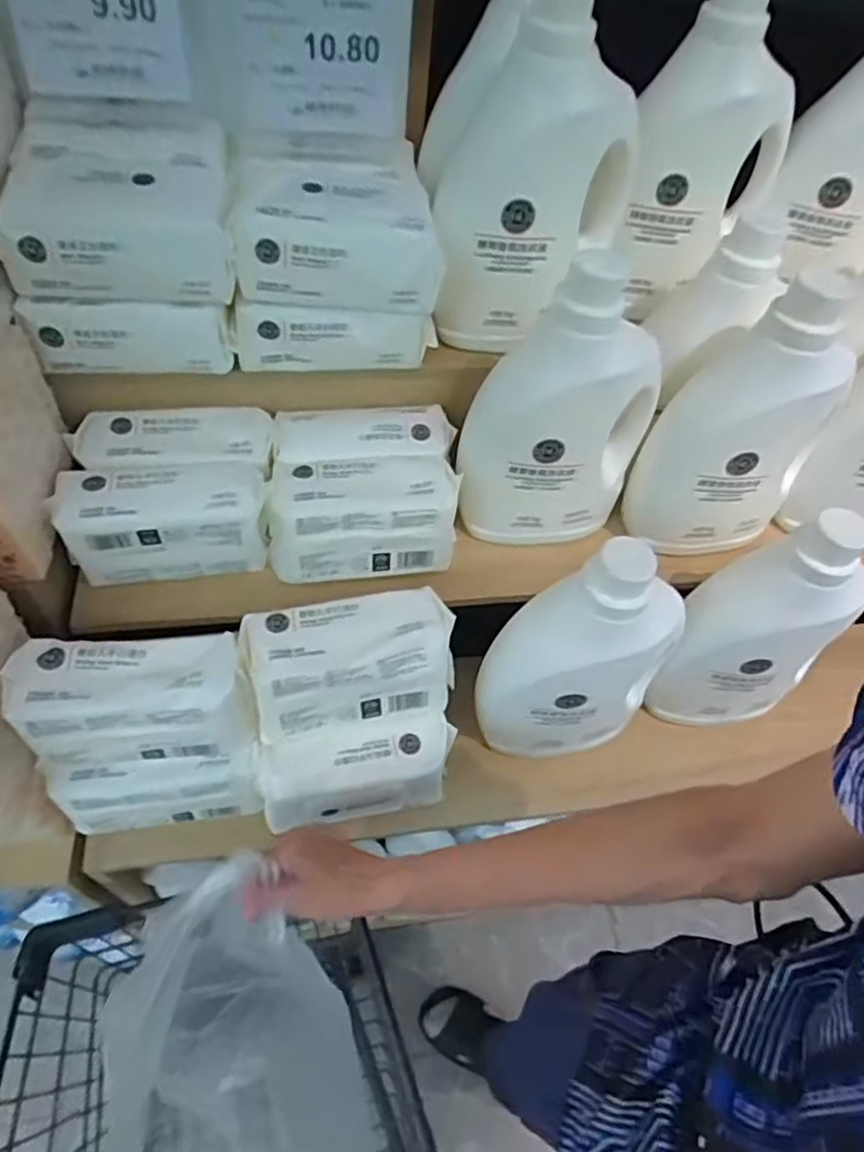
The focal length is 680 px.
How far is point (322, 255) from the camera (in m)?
0.61
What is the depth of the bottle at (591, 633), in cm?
65.9
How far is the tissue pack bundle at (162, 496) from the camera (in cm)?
70.5
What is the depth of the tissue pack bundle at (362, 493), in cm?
73.3
